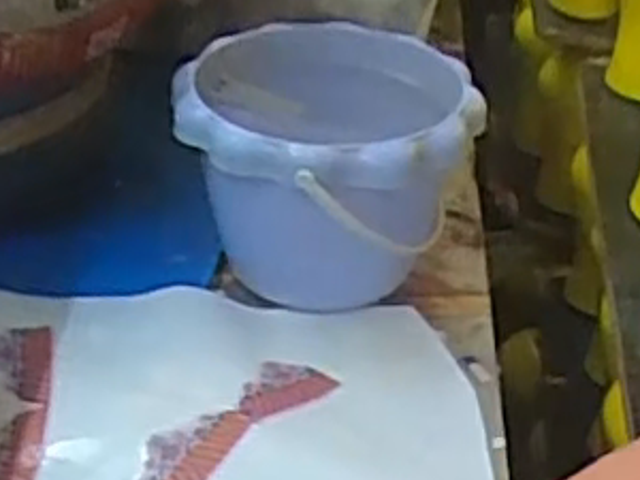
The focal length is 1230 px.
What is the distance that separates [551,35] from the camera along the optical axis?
131.3 centimetres

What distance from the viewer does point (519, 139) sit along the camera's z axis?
1.478m

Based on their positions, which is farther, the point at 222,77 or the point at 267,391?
the point at 222,77

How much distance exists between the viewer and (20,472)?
55.8 cm

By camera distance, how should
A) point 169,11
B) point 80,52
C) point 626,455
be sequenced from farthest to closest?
1. point 169,11
2. point 80,52
3. point 626,455

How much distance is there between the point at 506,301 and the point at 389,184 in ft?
2.366

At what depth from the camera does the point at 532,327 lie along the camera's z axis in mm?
1317

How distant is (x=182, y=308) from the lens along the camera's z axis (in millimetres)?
656

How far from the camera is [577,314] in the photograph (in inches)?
52.76

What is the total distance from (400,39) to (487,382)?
0.215 m

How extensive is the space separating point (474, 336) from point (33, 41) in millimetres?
274

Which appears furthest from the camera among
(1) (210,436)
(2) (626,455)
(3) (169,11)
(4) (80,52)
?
(3) (169,11)

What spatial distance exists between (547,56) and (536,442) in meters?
0.438

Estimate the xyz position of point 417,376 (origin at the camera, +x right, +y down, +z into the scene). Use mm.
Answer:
(50, 71, 631)

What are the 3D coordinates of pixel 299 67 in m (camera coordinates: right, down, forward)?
(-0.012, -0.098, 0.711)

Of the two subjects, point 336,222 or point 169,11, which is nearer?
point 336,222

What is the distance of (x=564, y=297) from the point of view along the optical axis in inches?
52.53

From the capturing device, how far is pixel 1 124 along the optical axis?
658 mm

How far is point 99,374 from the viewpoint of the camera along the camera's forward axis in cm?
62.0

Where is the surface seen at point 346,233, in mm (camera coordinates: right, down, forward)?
(13, -3, 619)

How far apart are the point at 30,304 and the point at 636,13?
66.0 cm

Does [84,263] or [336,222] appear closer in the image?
[336,222]

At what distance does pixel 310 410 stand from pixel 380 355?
6.5 cm
